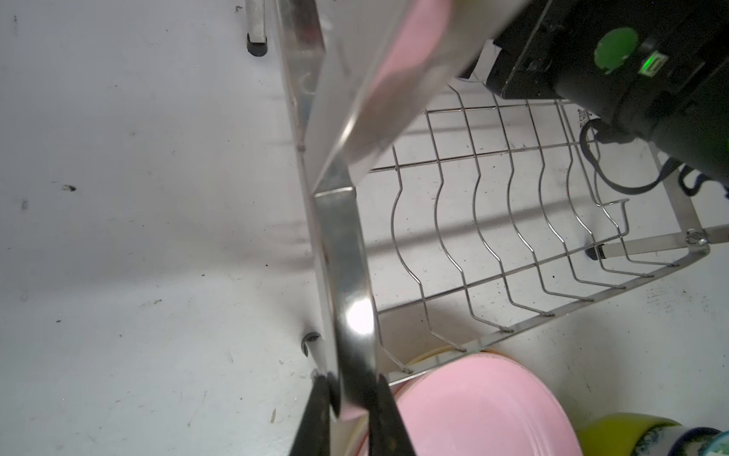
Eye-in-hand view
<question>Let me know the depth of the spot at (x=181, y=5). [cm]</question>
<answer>21.1 cm</answer>
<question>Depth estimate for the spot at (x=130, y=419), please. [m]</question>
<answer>0.163 m</answer>
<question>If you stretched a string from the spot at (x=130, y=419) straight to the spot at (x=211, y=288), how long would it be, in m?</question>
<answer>0.082 m</answer>
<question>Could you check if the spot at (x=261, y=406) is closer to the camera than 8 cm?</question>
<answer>no</answer>
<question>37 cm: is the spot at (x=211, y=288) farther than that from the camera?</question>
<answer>no</answer>
